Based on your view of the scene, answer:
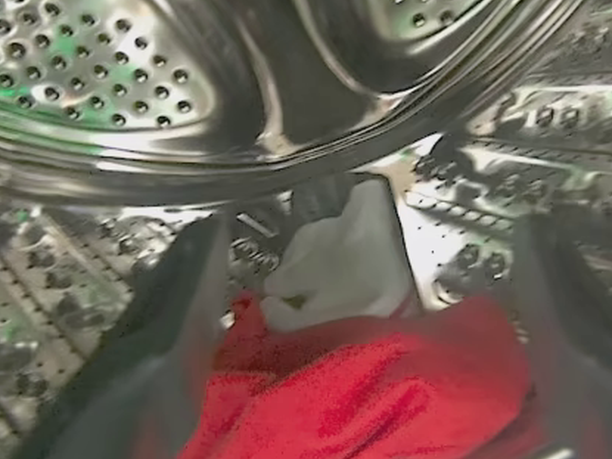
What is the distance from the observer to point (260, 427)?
0.219 m

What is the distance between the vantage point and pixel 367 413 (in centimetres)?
21.5

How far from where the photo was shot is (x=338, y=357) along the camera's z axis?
229 mm

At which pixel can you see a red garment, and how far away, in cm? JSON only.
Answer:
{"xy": [345, 405], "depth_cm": 22.0}

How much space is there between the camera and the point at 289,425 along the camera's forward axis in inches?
8.63

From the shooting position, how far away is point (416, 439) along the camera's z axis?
21.1 centimetres

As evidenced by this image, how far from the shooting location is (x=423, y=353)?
22.1cm

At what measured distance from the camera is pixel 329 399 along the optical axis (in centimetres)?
22.1
